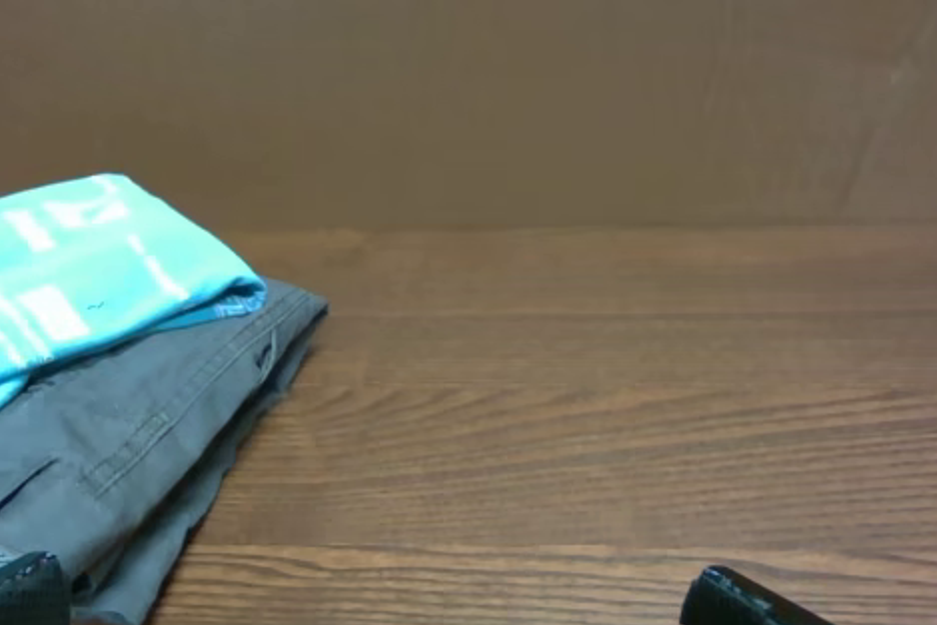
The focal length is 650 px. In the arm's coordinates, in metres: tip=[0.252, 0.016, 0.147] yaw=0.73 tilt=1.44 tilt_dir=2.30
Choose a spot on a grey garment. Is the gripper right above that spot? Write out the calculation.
Grey garment: at (80, 480)
Where the gripper would land: below the image
Error right in the image: about -0.114 m
Error up in the image: about 0.117 m
Image right, in the arm's axes = (cos(yaw), sin(yaw)) = (cos(0.73), sin(0.73)) = (0.745, 0.667)
Image up, in the arm's axes = (-sin(yaw), cos(yaw)) = (-0.667, 0.745)
Move = error right * image right + error up * image up = -0.114 * (0.745, 0.667) + 0.117 * (-0.667, 0.745) = (-0.163, 0.011) m
New position = tip + move = (0.252, 0.016) + (-0.163, 0.011) = (0.089, 0.027) m
Distance to move = sqrt((-0.163)^2 + 0.011^2) = 0.163 m
Lined up (within 0.02 m)? 0.163 >= 0.02, so no
